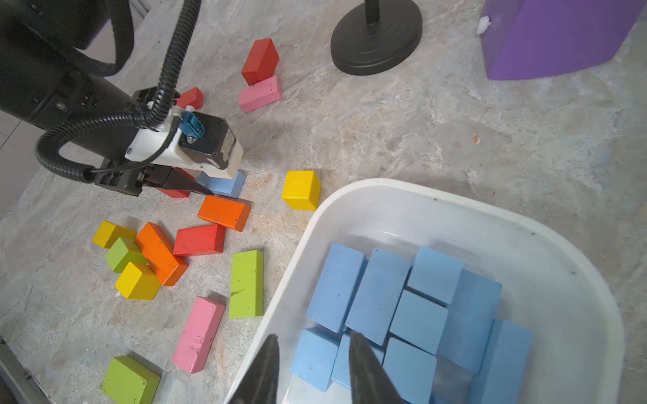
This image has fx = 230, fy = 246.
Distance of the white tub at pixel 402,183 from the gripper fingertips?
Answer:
About 4.5 inches.
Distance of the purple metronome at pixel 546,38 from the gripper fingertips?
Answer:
About 11.7 inches.
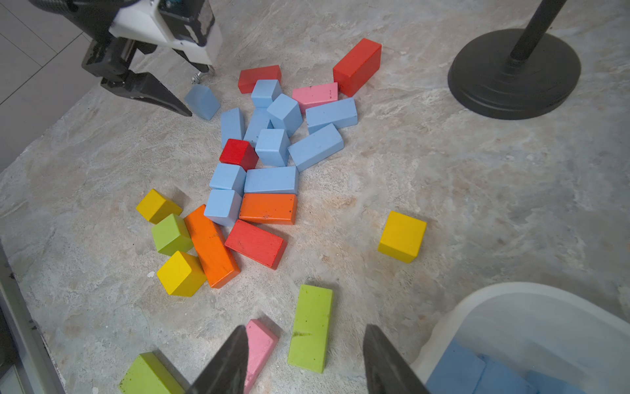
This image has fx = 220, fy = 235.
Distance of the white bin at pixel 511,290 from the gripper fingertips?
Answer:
About 4.8 inches.
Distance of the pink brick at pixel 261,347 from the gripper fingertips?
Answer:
About 4.8 inches.
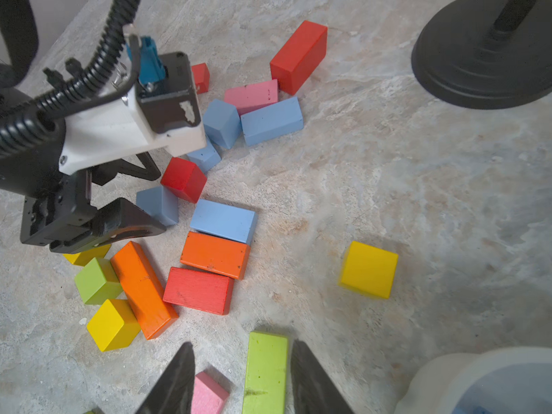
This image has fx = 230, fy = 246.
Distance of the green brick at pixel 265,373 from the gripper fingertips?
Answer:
About 3.9 inches.
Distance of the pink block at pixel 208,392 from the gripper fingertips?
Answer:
About 4.6 inches.
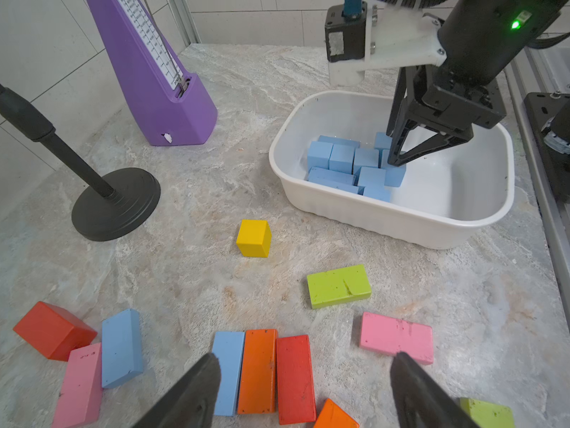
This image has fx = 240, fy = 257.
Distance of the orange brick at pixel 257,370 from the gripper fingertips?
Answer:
About 5.2 inches.
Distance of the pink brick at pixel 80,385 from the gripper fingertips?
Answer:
About 9.5 inches.
